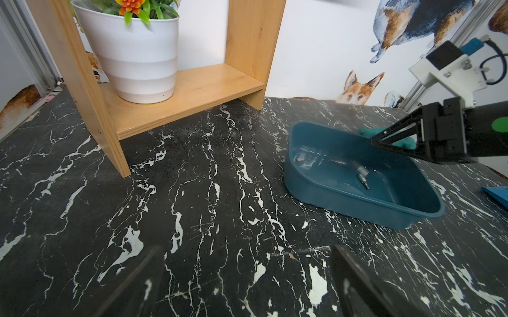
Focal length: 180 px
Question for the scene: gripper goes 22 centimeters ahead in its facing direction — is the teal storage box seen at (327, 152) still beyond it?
Yes.
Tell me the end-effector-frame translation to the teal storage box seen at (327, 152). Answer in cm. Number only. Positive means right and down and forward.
17.4, 8.6, 29.0
